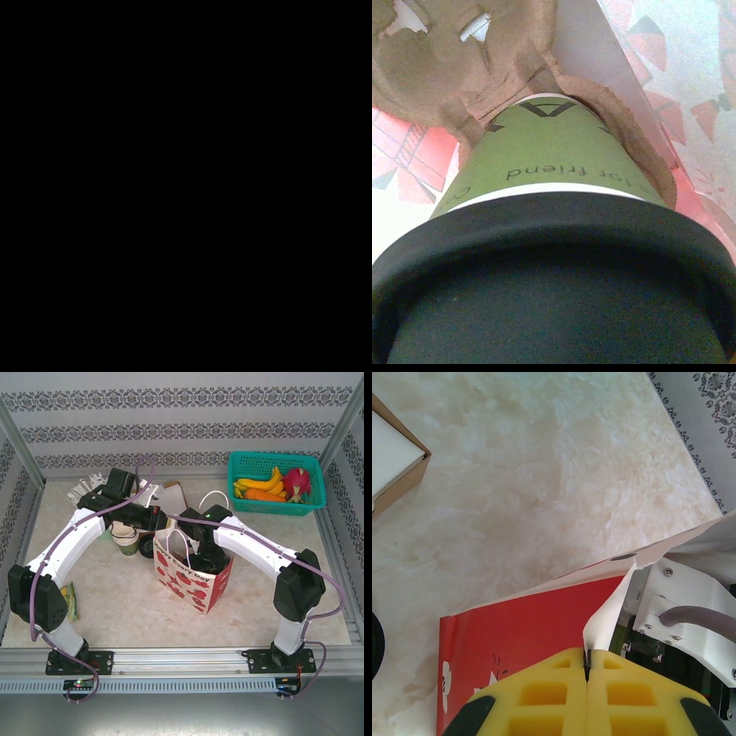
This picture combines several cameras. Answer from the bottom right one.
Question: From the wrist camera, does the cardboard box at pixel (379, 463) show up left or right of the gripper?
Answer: Left, no doubt.

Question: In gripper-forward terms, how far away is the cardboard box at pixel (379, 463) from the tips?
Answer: Estimated 6.9 in.

